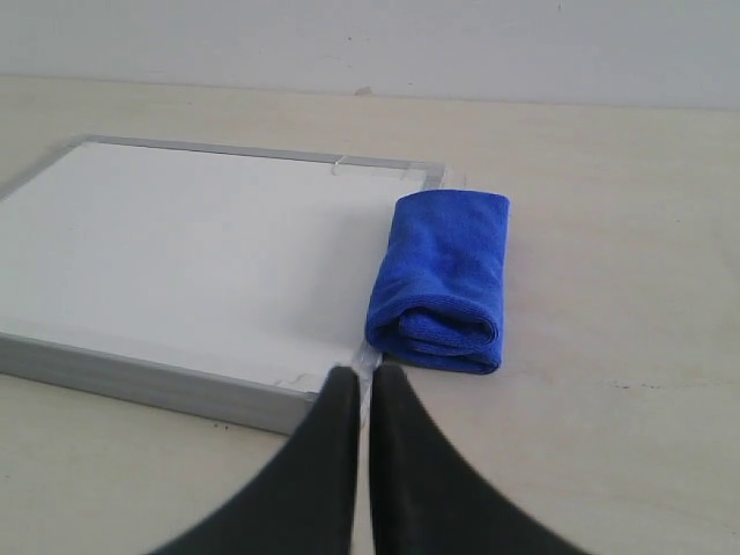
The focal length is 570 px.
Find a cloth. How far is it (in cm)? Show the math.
Location: (445, 278)
Opposite edges: (379, 274), (503, 285)
Size in pixels = sqrt((503 - 379)**2 + (285 - 274)**2) = 124 px
True size ~ 7.9 cm
Depth = focal length * true size / size in pixels = 570 * 7.9 / 124 = 36.3 cm
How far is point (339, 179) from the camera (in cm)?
52.5
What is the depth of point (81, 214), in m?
0.502
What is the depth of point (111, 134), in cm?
63.8
